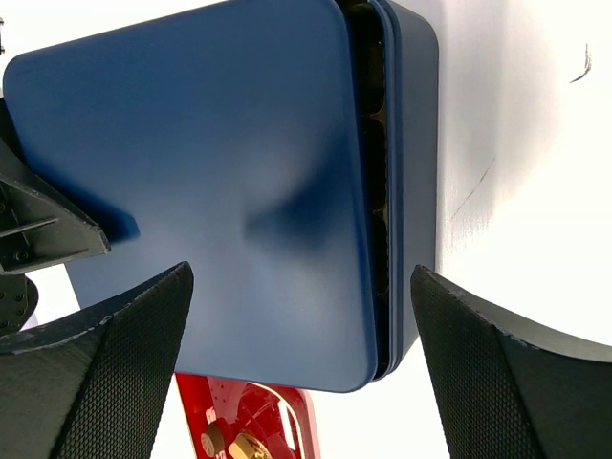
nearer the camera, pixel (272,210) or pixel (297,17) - Pixel (297,17).
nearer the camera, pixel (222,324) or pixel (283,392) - Pixel (222,324).
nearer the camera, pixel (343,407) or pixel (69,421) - Pixel (69,421).
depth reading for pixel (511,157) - 0.18 metres.
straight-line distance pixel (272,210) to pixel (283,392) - 0.20 metres.
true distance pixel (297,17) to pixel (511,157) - 0.12 metres.
